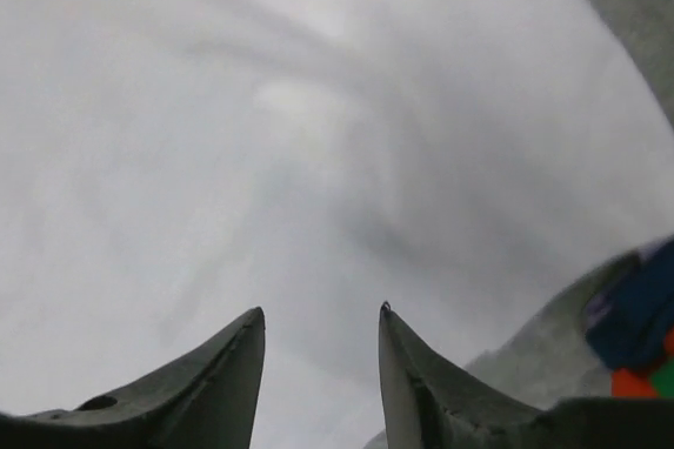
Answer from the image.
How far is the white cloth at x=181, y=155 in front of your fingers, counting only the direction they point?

70 mm

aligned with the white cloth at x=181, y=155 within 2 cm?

no

